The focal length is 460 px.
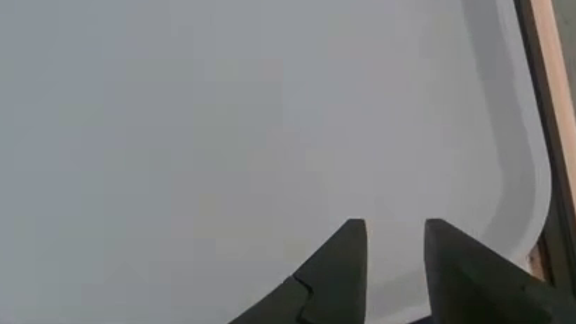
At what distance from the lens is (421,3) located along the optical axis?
0.829ft

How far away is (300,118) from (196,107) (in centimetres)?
5.7

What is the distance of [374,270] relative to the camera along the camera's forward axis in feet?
0.90

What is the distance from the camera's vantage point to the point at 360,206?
0.881ft

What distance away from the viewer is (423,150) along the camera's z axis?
0.870ft

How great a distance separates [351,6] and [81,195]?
0.18 meters

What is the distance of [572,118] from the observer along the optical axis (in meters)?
0.27

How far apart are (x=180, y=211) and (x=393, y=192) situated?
0.403 ft

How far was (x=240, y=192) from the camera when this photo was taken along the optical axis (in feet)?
0.87

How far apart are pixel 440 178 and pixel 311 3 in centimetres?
12.7

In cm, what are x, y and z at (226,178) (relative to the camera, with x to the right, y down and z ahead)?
(-3.3, 0.9, 26.4)

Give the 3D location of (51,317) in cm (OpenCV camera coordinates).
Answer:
(-12.9, 8.6, 27.1)

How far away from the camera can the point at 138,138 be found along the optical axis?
10.19 inches

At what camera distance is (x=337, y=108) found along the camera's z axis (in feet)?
0.85

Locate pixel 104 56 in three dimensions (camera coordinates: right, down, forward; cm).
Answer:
(-9.4, -5.5, 25.2)

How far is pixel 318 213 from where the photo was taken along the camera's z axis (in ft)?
0.88

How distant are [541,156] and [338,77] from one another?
12.7 cm

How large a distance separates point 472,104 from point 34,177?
0.812 feet

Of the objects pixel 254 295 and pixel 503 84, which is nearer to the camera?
pixel 503 84
